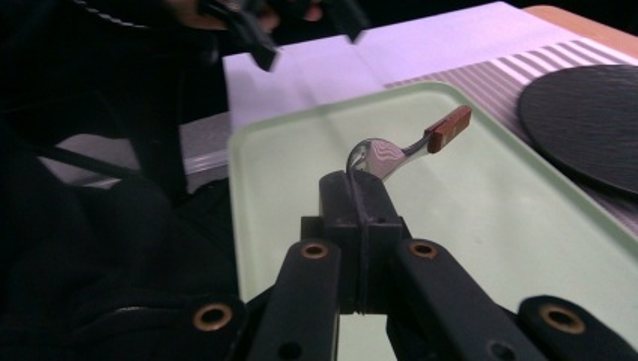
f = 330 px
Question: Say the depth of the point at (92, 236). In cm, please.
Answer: 25.1 centimetres

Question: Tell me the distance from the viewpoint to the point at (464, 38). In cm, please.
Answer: 48.9 centimetres

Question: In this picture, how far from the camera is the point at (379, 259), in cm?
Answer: 8.2 centimetres

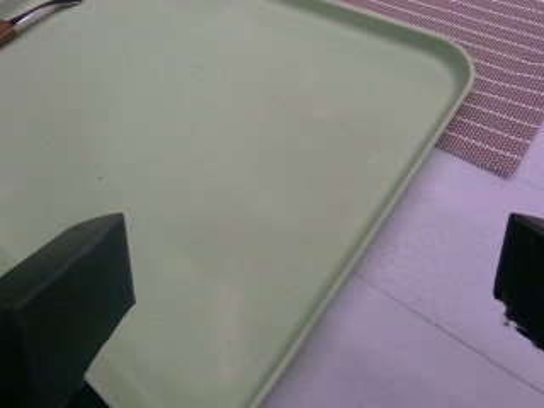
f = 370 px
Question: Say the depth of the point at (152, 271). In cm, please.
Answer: 19.2 centimetres

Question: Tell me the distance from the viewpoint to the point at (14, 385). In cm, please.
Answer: 5.8 centimetres

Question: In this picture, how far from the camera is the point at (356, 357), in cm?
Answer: 16.1 centimetres

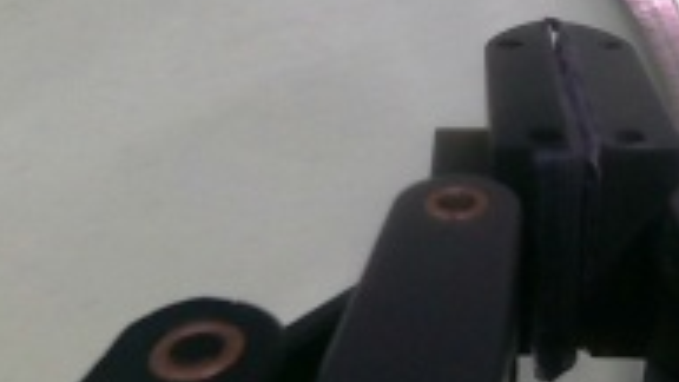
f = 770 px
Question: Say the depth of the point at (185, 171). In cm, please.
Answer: 12.1 centimetres

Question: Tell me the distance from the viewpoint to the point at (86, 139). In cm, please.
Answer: 12.1 centimetres

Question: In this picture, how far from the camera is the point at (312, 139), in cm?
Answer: 12.2 centimetres

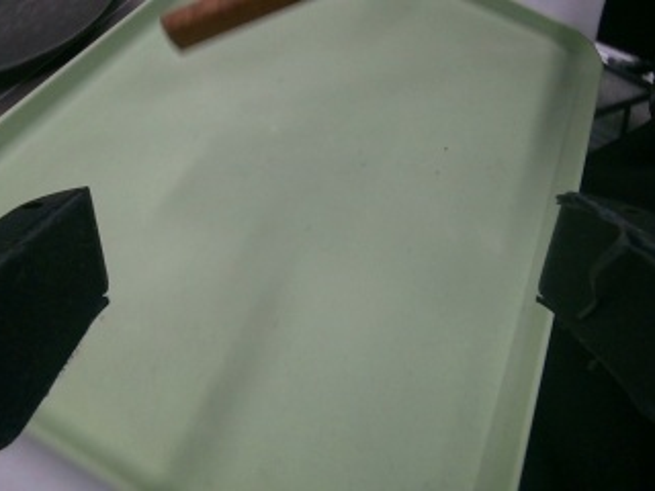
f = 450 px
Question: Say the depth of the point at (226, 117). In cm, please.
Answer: 23.7 centimetres

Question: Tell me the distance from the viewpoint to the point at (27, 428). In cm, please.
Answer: 14.4 centimetres

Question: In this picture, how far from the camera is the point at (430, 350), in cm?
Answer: 20.0 centimetres

